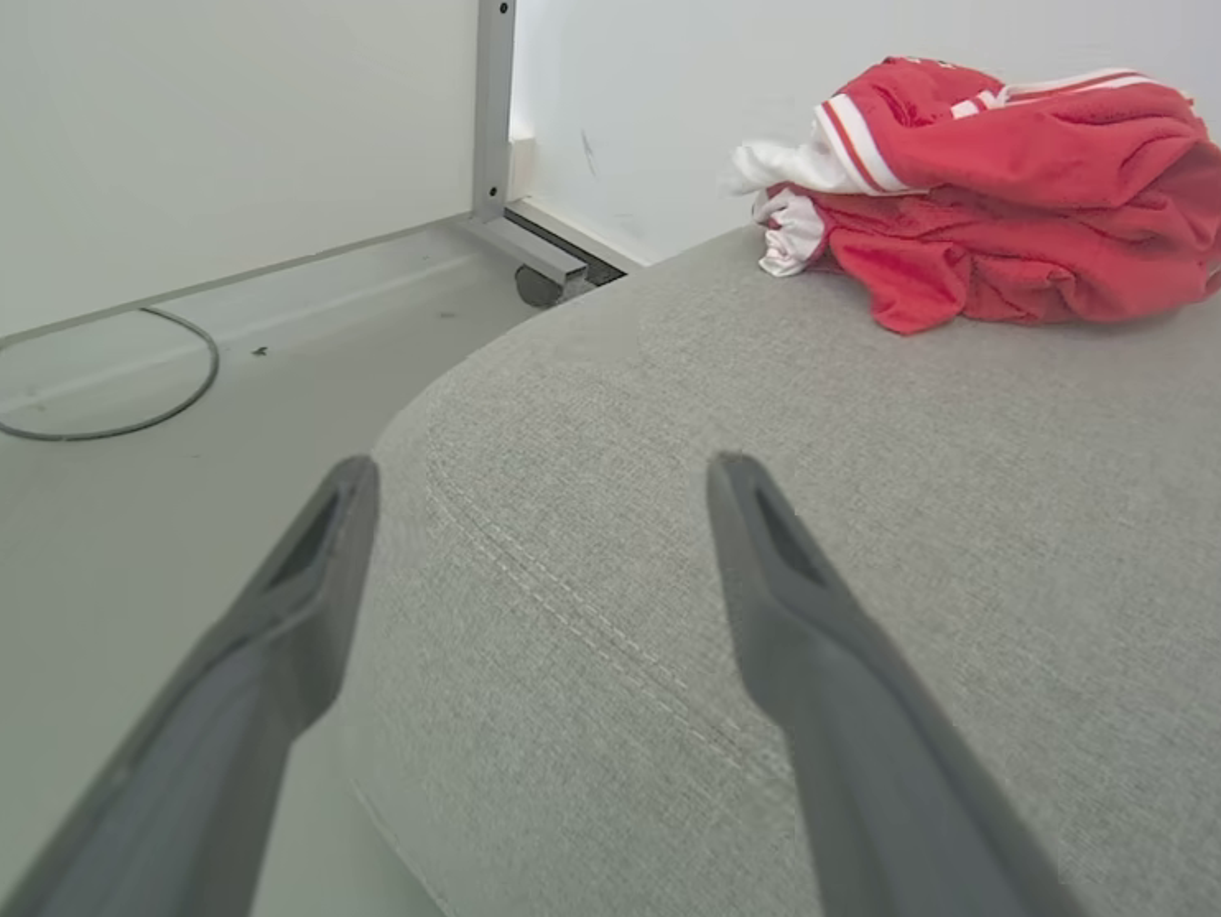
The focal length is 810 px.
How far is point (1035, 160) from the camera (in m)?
0.323
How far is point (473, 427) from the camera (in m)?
0.334
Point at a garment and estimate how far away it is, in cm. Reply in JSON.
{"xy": [1009, 193], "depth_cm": 33.0}
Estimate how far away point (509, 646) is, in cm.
27.4
